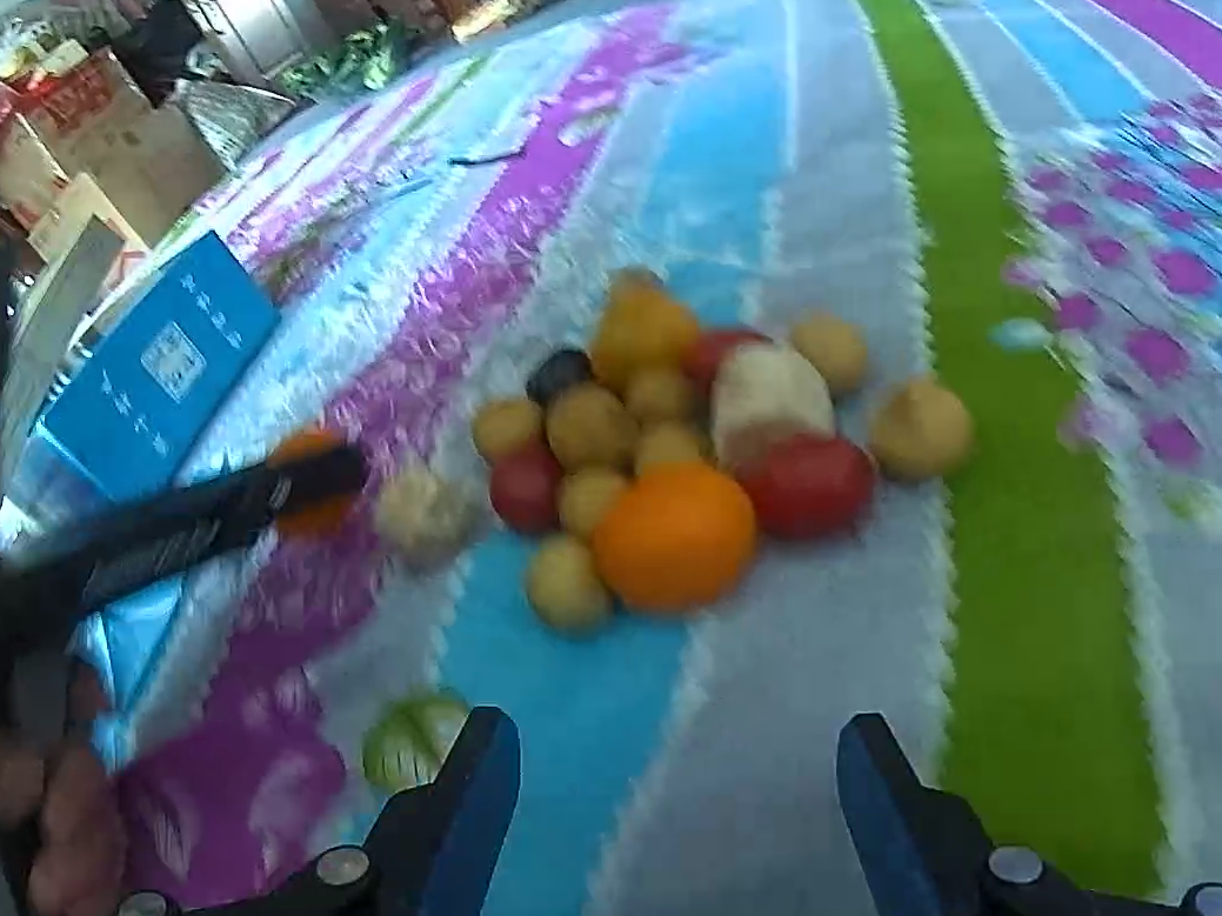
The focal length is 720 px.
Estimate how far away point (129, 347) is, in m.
0.296
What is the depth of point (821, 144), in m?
0.304
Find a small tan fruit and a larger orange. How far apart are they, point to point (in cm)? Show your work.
Small tan fruit: pixel (565, 590), depth ≈ 17.5 cm
Larger orange: pixel (676, 542), depth ≈ 16.4 cm
Offset across the image ≈ 3.0 cm
Depth offset = 17.5 − 16.4 = 1.1 cm
Distance = √(offset across the image² + depth offset²) = √(3.0² + 1.1²) = 3.2 cm
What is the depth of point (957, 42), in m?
0.344
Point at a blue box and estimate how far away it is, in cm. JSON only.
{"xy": [134, 409], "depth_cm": 30.0}
